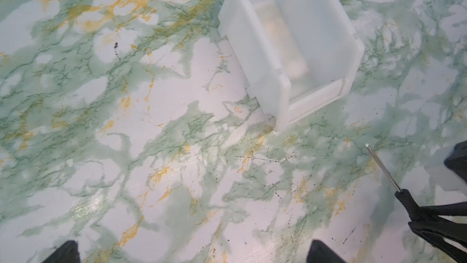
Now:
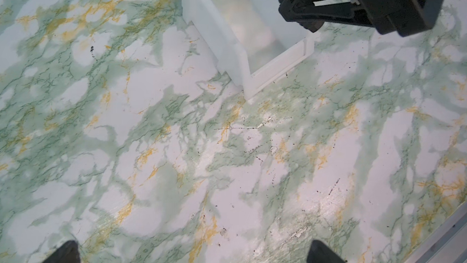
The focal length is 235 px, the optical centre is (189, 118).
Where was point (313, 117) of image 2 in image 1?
[337, 159]
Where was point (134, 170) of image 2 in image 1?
[146, 188]
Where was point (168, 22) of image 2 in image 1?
[201, 32]
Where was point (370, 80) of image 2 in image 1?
[395, 130]
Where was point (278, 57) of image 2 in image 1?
[317, 92]
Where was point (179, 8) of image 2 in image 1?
[214, 18]
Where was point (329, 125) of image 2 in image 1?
[351, 170]
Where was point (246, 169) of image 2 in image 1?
[264, 205]
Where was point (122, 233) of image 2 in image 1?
[123, 257]
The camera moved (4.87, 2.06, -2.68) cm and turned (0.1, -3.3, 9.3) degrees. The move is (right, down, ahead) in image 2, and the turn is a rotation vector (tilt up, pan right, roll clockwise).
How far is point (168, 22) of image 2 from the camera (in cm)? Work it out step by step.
Same point in image 1: (201, 32)
Lens distortion: small, but non-square pixels can throw off triangulation
Depth ≈ 35.1 cm
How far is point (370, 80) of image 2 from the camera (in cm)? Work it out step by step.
Same point in image 1: (395, 130)
Lens distortion: small
Corrected for the turn = (395, 130) rotated by (-0.1, 3.3, -9.3) degrees = (419, 95)
Shift in x = 419 - 370 = 49 px
Pixels from centre = 419 - 189 = 230 px
Depth = (focal length * move right - pixels from centre * move ahead) / shift = (235 * 4.87 - 230 * (-2.68)) / 49 = (1144.45 - (-616.4)) / 49 = 1760.85 / 49 = 35.9 cm
